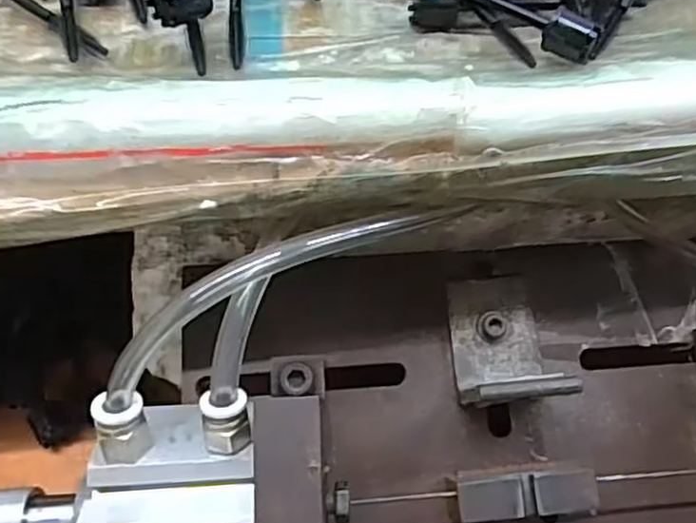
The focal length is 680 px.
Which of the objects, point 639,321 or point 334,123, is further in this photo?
point 639,321

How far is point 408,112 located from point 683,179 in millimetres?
98

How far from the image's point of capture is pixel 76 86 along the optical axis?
21.3 centimetres

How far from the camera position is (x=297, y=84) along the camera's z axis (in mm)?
207

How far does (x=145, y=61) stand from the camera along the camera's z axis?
239mm

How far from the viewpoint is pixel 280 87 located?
20.6 cm

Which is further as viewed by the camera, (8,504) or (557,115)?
(8,504)

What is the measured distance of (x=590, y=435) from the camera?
267mm

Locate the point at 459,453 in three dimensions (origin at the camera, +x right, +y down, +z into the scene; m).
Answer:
(0.044, 0.076, 0.269)

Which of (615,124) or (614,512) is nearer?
(615,124)

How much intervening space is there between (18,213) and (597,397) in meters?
0.219

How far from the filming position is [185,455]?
21.6cm

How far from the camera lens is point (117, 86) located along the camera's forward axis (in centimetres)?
21.2

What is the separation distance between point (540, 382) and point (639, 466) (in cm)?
7.6

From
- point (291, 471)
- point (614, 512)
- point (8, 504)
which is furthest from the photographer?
point (614, 512)

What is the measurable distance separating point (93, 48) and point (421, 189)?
122 millimetres

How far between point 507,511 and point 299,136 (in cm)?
14.5

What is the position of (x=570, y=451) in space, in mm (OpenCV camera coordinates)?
(88, 75, 265)

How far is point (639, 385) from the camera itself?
0.902 feet

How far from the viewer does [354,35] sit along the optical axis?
0.245 meters

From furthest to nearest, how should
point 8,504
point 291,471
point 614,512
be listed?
point 614,512 → point 8,504 → point 291,471

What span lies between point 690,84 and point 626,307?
10.4 cm

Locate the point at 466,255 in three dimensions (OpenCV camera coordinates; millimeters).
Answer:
(50, -3, 287)
